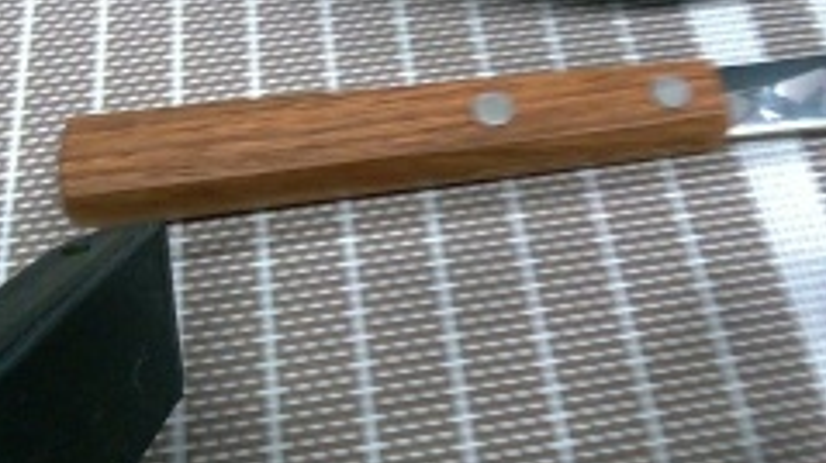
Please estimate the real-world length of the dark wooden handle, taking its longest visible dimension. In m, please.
approximately 0.096 m
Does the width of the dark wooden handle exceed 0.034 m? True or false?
false
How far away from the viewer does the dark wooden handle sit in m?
approximately 0.105 m
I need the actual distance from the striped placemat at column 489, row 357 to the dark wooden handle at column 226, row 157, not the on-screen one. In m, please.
approximately 0.046 m
